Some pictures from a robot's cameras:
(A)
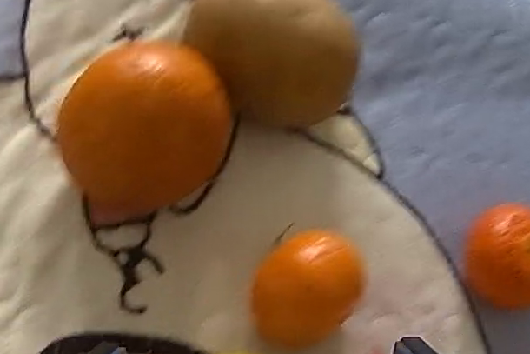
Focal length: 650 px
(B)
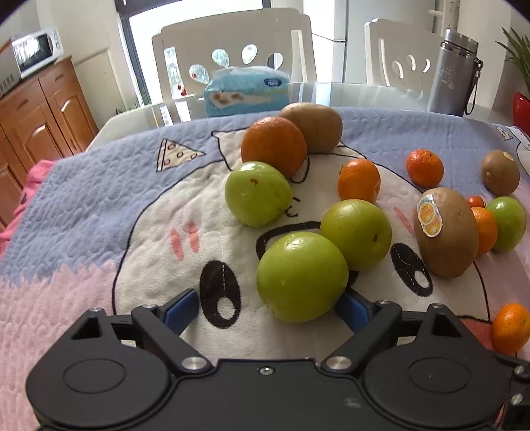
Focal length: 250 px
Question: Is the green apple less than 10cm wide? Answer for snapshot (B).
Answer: Yes.

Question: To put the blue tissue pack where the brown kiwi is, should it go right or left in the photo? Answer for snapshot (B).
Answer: right

